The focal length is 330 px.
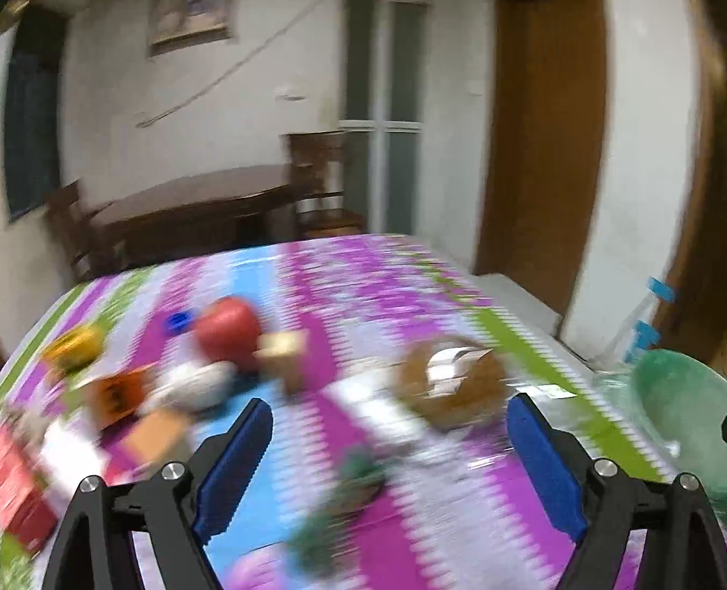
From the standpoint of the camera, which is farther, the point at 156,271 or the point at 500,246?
the point at 500,246

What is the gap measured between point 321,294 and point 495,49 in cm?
206.8

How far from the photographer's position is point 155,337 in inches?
13.92

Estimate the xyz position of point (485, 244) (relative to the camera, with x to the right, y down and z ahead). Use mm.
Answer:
(835, -357, 2159)

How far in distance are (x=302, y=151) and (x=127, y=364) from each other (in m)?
2.06

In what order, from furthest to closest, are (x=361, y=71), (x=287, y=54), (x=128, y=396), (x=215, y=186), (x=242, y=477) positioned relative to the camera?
(x=361, y=71), (x=287, y=54), (x=215, y=186), (x=128, y=396), (x=242, y=477)

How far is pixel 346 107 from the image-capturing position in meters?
2.13

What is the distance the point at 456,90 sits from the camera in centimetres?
203.8

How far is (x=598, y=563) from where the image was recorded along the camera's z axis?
33 mm

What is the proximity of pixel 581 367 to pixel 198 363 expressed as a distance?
1.61 metres

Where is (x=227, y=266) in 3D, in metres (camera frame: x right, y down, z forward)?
(-0.240, -0.053, 0.549)

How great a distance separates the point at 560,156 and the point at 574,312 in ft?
2.98

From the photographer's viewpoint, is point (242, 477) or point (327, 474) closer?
point (242, 477)

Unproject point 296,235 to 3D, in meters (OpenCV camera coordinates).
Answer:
(-0.434, -0.383, 2.073)

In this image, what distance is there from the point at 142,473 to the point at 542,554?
0.914ft

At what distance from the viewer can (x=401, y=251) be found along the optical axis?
0.59 metres

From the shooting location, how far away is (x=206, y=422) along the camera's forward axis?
241 mm

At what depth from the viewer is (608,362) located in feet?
3.91

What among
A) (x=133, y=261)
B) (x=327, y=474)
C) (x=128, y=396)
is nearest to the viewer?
(x=327, y=474)

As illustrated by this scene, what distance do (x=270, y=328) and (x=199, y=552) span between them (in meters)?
0.34

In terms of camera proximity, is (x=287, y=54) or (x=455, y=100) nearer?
(x=287, y=54)

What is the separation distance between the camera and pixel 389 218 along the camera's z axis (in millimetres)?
2653

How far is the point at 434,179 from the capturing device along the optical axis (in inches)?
98.09
